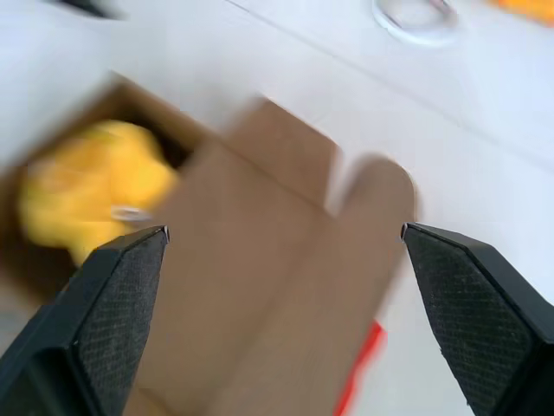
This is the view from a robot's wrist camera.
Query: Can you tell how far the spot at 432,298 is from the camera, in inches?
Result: Somewhere near 3.4 in.
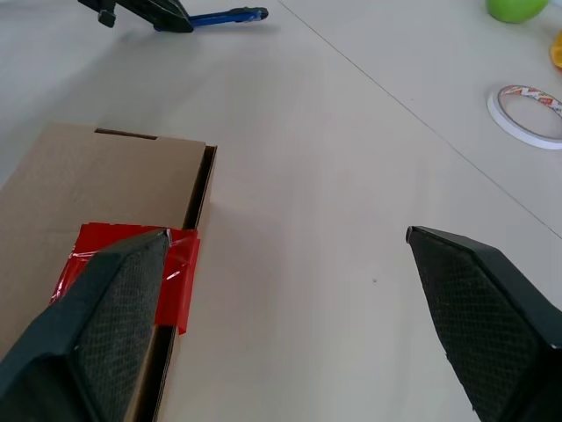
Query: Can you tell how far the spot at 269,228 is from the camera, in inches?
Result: Somewhere near 10.0 in.
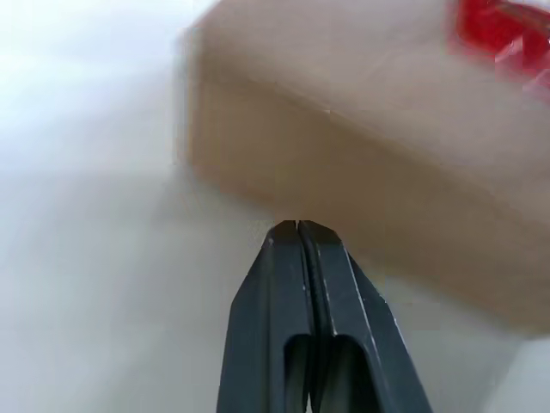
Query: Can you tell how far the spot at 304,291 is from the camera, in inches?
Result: Somewhere near 2.5 in.
